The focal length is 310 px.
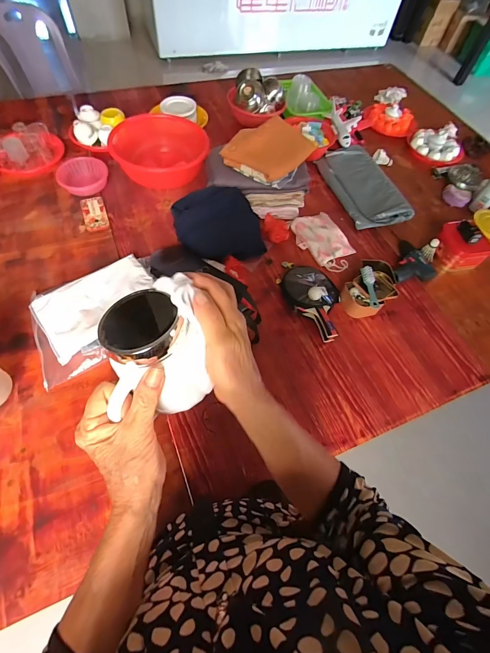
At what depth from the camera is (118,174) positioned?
3.842 ft

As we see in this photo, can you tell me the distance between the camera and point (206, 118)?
1364 mm

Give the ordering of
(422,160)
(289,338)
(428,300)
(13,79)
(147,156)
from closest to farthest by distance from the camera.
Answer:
(289,338) < (428,300) < (147,156) < (422,160) < (13,79)

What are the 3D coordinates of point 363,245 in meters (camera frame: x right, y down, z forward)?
(0.424, -0.290, 1.128)

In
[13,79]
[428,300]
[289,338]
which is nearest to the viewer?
[289,338]

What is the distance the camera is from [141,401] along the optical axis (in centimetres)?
25.9

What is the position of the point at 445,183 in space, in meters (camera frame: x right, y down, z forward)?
(0.826, -0.588, 1.297)

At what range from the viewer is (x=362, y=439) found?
2.597 ft

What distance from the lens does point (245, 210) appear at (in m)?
1.018

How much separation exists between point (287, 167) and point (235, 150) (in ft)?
0.584

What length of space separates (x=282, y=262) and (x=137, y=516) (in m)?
0.876

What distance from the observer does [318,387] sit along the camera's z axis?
848 millimetres

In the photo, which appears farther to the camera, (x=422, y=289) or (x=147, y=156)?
(x=147, y=156)

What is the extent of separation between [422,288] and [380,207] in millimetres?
368

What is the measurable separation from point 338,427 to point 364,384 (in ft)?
0.497

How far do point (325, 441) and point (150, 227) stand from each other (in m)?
0.851

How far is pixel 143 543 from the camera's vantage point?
278 millimetres

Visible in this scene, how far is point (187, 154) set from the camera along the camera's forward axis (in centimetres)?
119.8

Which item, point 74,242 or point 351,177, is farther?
point 351,177

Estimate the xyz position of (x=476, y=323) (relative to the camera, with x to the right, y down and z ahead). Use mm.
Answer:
(749, -9, 1017)

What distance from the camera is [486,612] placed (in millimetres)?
197

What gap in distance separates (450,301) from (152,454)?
3.576 ft

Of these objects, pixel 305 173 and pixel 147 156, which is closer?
pixel 305 173
